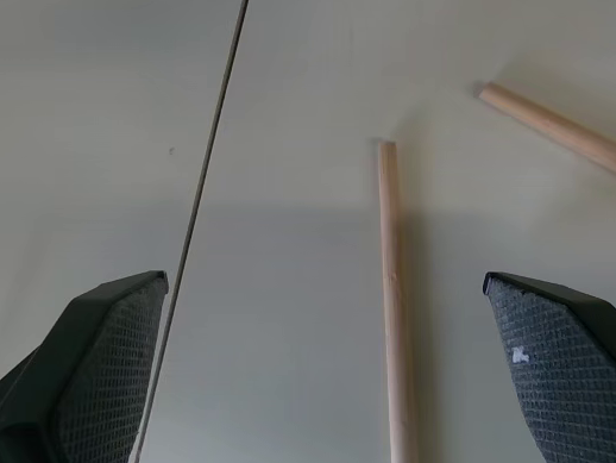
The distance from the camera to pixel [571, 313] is 8 centimeters.
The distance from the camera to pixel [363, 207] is 13 centimeters.
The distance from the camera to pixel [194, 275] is 15 centimeters.
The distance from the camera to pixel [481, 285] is 12 centimeters.
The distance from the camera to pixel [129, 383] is 8 centimeters.
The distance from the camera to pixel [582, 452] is 7 centimeters.
